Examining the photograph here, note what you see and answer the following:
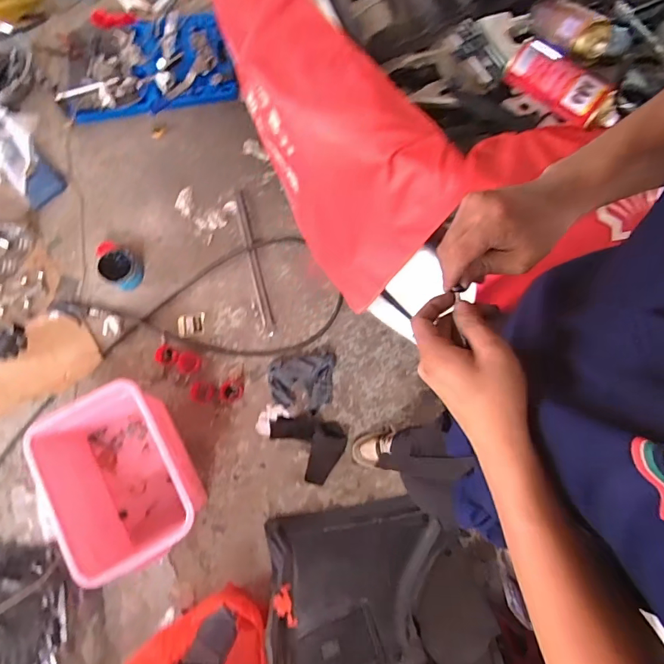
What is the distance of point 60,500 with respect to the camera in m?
1.302

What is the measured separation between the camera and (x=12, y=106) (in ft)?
5.721

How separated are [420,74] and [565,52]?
0.250m

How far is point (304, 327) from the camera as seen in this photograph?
63.91 inches

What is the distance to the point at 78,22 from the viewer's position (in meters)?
1.930

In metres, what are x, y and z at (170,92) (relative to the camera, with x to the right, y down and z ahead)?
(-0.699, -1.037, 1.880)

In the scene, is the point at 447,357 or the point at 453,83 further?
the point at 453,83

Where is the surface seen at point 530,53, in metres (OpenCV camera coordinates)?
(0.323, -0.451, 0.704)

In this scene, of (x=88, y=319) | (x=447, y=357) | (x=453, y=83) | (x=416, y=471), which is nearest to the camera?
(x=447, y=357)

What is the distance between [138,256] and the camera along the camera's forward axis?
1698 mm

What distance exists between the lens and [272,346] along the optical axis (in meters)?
1.603

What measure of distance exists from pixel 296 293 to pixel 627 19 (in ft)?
3.838

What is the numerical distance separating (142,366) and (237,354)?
1.130ft

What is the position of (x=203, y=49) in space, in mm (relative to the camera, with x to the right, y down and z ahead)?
(-562, -1236, 1899)

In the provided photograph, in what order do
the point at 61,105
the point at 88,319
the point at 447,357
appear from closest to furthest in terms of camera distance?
the point at 447,357
the point at 88,319
the point at 61,105

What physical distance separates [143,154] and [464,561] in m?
1.997

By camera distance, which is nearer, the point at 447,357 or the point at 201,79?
the point at 447,357

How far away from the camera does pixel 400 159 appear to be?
77.7 centimetres

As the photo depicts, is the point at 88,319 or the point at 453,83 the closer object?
the point at 453,83

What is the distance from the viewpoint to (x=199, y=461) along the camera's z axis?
4.845 feet

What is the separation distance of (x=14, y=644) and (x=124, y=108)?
1963 millimetres

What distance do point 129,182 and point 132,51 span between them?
0.596m

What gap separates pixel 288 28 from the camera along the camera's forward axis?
0.787 m
